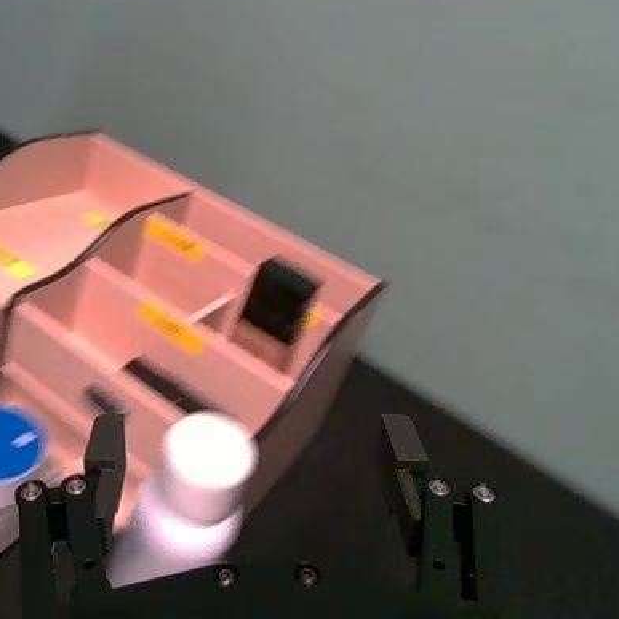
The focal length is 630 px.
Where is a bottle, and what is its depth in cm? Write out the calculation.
Position in the image: (183, 527)
Edge pixels: (140, 487), (237, 533)
Apparent size = √((237 − 140)² + (533 − 487)²) = 107 px
Physical size ≈ 4.2 cm
Distance from the camera = focal length × physical size ÷ apparent size = 630 × 4.2 ÷ 107 = 24.7 cm
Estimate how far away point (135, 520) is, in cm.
24.7
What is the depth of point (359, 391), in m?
0.554
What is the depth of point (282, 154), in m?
0.631
